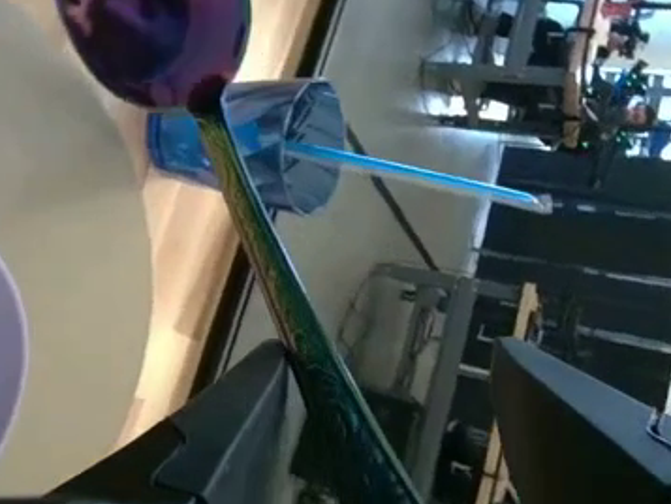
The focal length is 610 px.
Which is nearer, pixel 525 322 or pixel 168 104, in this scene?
pixel 168 104

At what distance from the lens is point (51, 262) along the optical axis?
14.34 inches

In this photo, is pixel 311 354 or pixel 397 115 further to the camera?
pixel 397 115

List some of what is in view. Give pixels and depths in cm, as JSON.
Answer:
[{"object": "handle", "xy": [316, 384], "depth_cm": 9.7}]

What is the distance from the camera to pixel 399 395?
2.87m

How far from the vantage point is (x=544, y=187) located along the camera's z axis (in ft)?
15.69

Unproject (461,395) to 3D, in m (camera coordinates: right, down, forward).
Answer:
(0.655, 0.746, 3.156)

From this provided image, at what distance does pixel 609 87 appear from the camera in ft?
11.43

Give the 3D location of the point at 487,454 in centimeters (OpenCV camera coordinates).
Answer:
(72.9, 96.5, 289.1)

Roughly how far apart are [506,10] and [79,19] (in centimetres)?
378.5

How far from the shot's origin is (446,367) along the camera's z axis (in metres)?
3.03

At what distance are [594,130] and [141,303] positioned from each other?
141.56 inches

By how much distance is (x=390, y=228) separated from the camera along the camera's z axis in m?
3.38

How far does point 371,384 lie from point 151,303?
122.01 inches

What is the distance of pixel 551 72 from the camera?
10.529 feet

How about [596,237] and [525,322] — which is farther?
[596,237]

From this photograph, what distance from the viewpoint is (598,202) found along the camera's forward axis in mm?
4615
